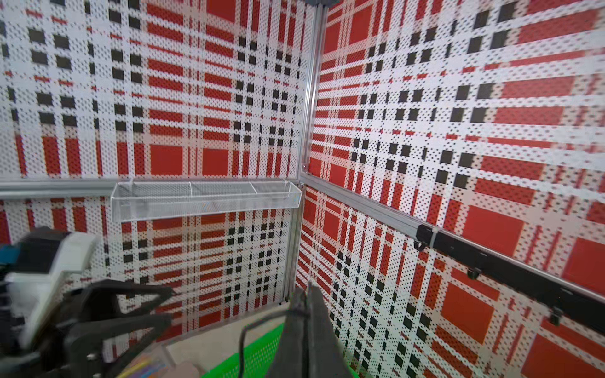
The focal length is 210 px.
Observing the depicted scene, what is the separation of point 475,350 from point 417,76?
0.478m

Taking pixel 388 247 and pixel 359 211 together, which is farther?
pixel 359 211

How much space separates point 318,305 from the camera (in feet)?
0.259

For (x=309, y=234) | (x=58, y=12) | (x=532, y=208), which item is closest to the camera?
(x=532, y=208)

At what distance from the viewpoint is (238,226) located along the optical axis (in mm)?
693

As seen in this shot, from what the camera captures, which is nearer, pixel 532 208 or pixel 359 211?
pixel 532 208

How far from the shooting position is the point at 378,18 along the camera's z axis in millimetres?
494

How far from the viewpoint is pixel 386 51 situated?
0.477m

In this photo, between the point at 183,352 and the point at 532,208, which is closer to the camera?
the point at 532,208

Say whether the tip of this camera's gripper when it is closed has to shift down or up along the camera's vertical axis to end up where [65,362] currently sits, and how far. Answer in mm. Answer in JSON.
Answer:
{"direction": "down", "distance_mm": 110}

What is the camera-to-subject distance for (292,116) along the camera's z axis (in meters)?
0.701

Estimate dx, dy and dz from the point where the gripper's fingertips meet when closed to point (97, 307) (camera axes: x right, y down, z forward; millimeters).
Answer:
(-248, 86, 157)

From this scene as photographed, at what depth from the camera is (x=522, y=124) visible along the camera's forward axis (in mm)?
299

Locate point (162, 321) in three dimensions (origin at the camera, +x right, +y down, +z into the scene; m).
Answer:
(-0.161, 0.144, 0.237)

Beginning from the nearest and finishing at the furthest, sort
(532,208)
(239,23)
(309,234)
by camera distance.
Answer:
(532,208) → (239,23) → (309,234)

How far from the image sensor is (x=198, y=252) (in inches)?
25.30

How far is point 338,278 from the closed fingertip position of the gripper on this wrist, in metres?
0.601

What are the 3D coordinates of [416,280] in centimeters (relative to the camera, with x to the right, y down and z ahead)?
(23.1, 18.7, 44.5)

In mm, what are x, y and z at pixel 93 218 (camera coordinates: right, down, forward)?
(-495, 73, 491)

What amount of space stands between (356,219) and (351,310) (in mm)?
255

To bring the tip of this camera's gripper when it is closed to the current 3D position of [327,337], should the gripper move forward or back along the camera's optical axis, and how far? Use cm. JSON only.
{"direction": "back", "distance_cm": 2.8}

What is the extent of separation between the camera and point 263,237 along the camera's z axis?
2.479 feet

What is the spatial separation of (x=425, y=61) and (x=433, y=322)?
480mm

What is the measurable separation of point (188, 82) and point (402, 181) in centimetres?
55.5

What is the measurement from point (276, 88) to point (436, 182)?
0.501 metres

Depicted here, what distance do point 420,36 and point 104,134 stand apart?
69.1cm

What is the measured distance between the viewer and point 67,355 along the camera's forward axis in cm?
18.8
